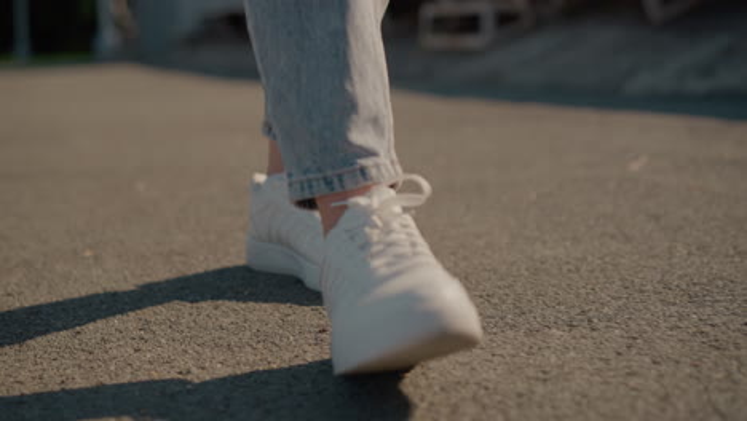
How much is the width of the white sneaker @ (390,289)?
I'd put it at 10.7 centimetres.
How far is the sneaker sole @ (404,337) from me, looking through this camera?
Its depth is about 97.2 centimetres.
